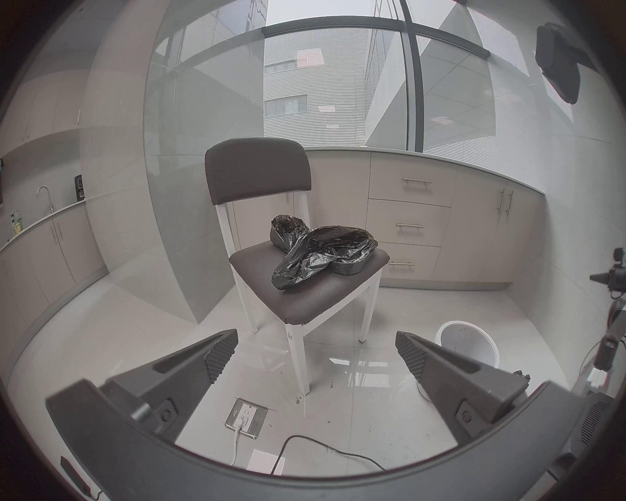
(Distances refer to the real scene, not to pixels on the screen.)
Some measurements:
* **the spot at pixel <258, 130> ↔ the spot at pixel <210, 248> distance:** 95.9 cm
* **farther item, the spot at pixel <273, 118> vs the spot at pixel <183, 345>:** The spot at pixel <273, 118>
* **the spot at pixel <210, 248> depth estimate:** 82.1 cm
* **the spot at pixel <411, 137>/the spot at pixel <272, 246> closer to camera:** The spot at pixel <272, 246>
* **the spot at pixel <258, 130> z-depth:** 109.4 cm
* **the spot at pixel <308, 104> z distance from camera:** 119.8 cm
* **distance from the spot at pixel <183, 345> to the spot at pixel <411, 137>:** 187.7 cm
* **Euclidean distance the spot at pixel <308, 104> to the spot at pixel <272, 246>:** 140.9 cm
